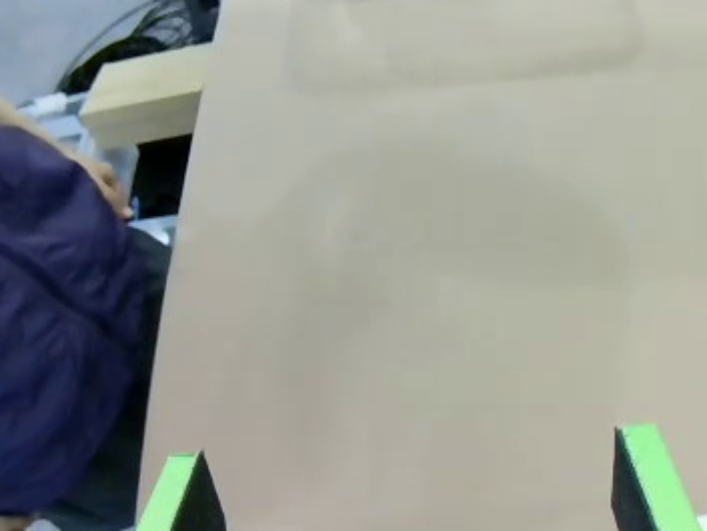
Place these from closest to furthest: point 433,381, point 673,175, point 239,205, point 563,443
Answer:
point 563,443 → point 433,381 → point 673,175 → point 239,205

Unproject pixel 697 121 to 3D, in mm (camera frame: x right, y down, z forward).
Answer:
(289, -122, 557)

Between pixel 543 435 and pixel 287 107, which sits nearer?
pixel 543 435

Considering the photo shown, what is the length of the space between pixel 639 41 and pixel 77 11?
2216 mm

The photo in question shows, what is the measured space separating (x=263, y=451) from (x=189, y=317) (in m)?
0.130

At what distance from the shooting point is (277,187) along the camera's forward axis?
0.612m

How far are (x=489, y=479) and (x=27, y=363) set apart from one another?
15.12 inches

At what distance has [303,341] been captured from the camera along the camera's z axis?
53.9 cm

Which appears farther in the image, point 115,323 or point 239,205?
point 115,323

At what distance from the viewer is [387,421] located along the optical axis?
0.496 m

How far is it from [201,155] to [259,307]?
0.171m

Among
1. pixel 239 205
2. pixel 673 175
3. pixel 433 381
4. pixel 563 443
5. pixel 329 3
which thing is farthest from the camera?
pixel 329 3

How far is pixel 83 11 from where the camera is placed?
231.0cm

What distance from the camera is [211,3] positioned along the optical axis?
1920 millimetres

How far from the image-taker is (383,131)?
0.616 metres

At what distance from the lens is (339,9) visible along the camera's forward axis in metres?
0.704

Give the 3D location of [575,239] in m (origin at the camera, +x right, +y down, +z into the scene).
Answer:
(0.167, -0.019, 0.531)

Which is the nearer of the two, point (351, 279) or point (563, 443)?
point (563, 443)

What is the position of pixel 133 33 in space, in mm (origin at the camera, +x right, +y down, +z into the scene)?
(-698, -721, 2133)

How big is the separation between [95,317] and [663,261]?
0.497m

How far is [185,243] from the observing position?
0.605 meters

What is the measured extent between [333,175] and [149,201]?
1234mm

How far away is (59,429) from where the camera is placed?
0.603 meters
